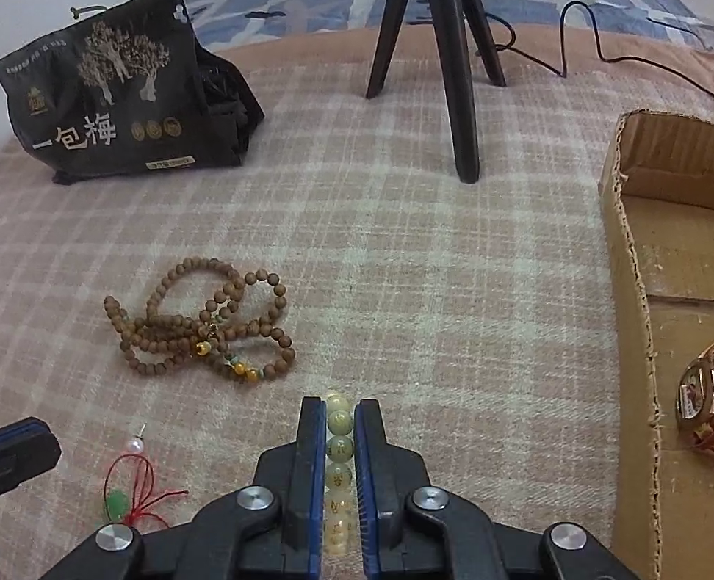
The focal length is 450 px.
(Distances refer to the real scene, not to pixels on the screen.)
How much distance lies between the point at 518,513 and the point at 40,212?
44.9cm

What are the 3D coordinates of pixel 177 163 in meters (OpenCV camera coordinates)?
(-0.142, -0.101, 0.330)

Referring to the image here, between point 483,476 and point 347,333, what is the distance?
0.321 feet

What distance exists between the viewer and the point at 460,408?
19.7 cm

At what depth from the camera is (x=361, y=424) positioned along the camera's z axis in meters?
0.109

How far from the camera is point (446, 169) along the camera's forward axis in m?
0.292

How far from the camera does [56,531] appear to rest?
0.598 ft

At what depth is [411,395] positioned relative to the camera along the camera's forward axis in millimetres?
204

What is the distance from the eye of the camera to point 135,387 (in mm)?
230

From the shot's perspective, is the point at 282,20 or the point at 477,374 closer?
the point at 477,374

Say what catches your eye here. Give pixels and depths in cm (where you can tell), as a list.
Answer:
- cardboard box [632,295]: 15.8 cm
- green pendant [117,504]: 18.9 cm
- yellow bead bracelet [337,446]

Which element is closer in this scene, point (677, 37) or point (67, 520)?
point (67, 520)

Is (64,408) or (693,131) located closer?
(693,131)

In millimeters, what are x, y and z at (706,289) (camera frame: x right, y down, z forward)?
(195, 0, 197)

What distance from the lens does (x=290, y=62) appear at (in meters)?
0.421

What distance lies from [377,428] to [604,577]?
0.208 ft

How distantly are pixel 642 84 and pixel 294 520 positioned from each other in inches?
17.27

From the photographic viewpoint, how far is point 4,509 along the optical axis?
0.191 m
